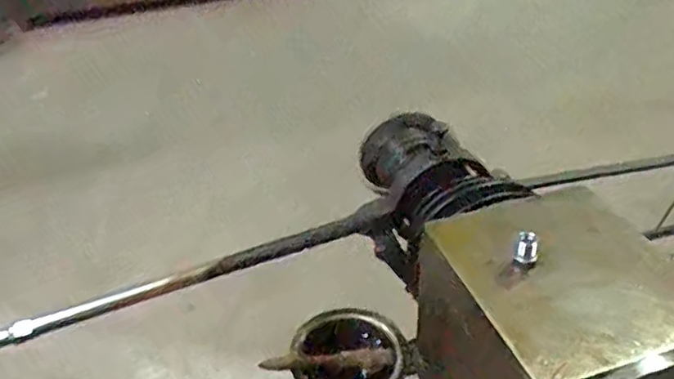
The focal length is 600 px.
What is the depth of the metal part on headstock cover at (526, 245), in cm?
43.3
